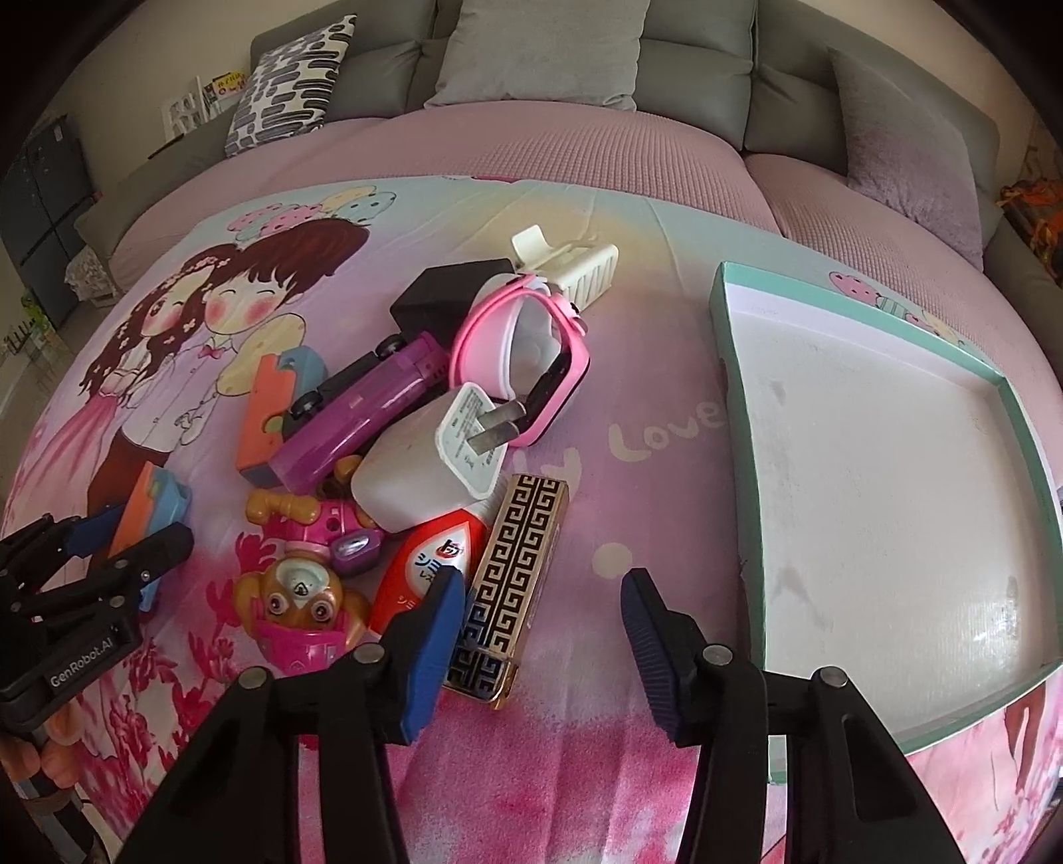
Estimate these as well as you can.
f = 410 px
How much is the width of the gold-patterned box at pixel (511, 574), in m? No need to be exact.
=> 0.02 m
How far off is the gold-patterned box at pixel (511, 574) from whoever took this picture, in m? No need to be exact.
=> 0.13 m
